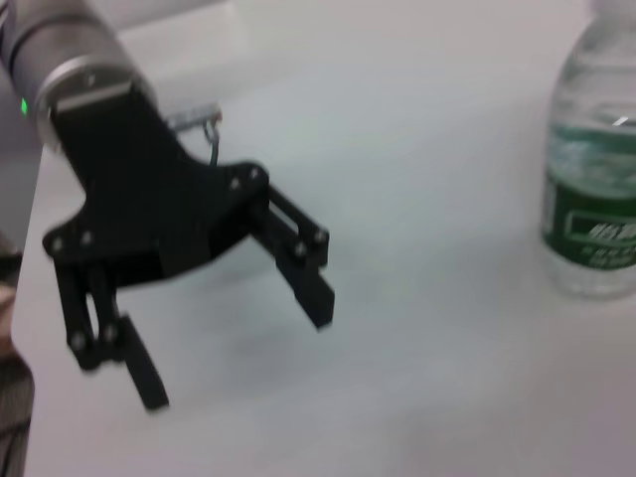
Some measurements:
Which of these is closer to the viewer: the surface at 170,251 or the surface at 528,297? Reply in plain English.
The surface at 170,251 is closer.
Say the depth of the surface at 521,220. Reply in plain English.
Its depth is about 0.374 metres.
What is the distance between the camera and the surface at 407,202? Reply in plain English.
I'd say 0.403 metres.
camera to the surface at 44,65 distance pls
Reply in plain English.
0.257 metres, roughly.
The surface at 609,69 and the surface at 508,147: which of them is farther from the lens? Reply in plain English.
It's the surface at 508,147.
